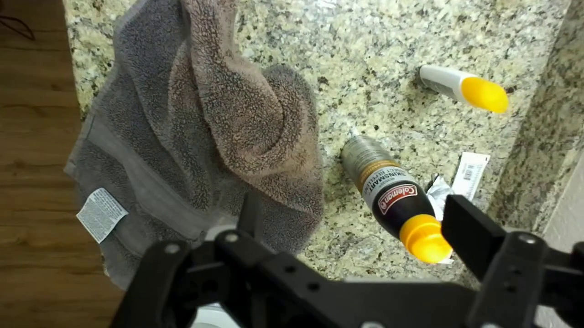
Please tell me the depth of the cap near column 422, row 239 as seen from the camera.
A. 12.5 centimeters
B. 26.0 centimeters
B
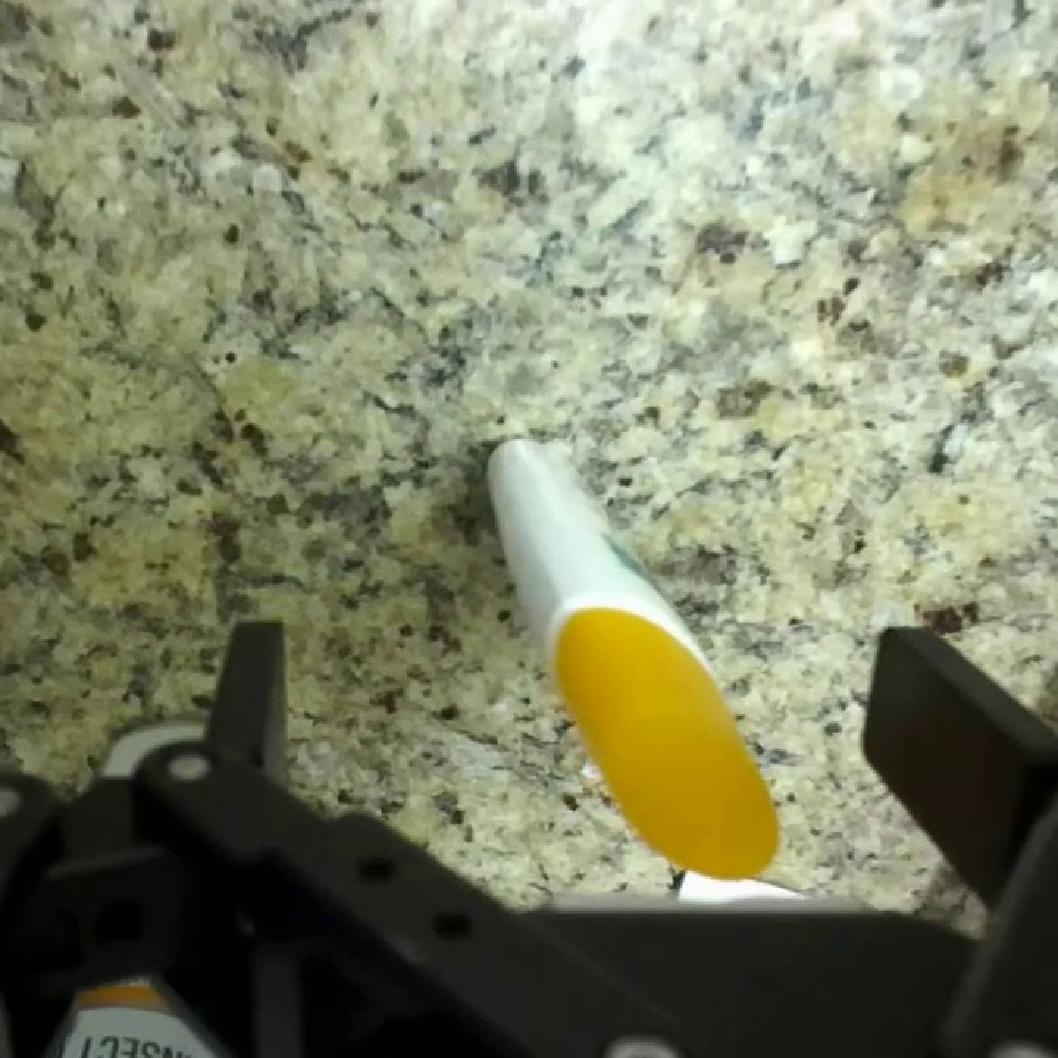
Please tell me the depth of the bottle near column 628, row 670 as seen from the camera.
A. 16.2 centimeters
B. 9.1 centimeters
A
